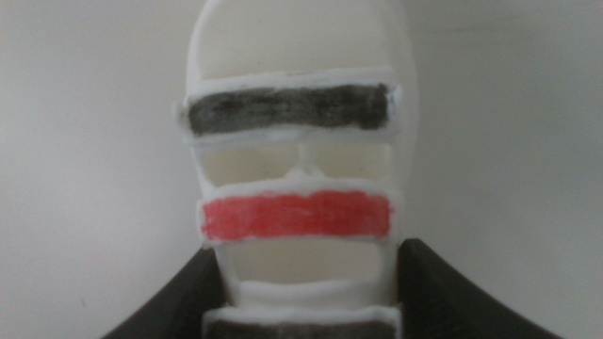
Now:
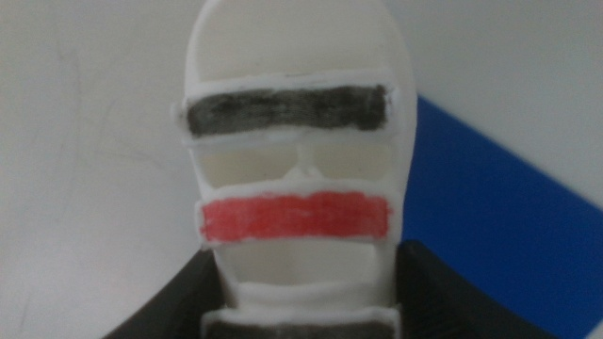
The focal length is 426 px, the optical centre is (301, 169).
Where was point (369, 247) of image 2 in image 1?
moved
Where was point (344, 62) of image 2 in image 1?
moved
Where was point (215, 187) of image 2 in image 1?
moved
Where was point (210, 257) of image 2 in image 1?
on the gripper
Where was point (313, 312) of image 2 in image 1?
moved
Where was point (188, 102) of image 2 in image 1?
moved
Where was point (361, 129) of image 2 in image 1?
moved
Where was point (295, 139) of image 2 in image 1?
moved
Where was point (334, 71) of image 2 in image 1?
moved
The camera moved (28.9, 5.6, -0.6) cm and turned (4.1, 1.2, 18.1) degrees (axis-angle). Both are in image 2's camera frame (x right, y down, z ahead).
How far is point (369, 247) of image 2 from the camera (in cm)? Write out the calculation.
Match in image 1: it moved, so can't triangulate
Depth: about 8.5 cm
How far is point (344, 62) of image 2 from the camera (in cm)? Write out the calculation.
Match in image 1: it moved, so can't triangulate
Depth: about 8.2 cm
